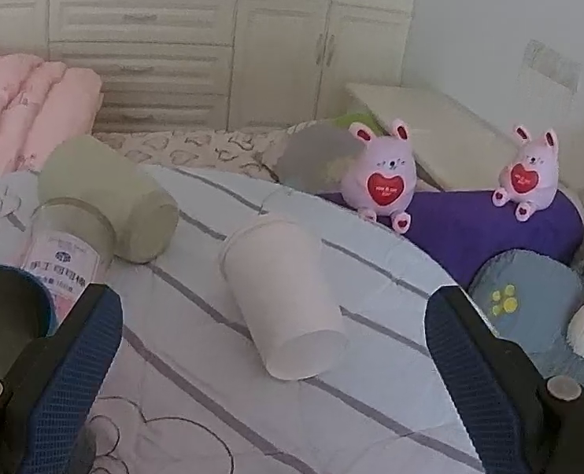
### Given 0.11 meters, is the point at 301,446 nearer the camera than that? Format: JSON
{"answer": false}

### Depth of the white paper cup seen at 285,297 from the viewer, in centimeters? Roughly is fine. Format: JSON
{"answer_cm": 28}

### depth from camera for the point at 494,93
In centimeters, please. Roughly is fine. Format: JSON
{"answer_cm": 149}

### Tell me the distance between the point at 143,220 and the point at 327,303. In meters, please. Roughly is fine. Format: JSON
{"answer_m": 0.15}

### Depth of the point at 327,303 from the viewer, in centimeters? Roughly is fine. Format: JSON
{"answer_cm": 28}

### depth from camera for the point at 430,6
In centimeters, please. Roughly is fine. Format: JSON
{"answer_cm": 181}

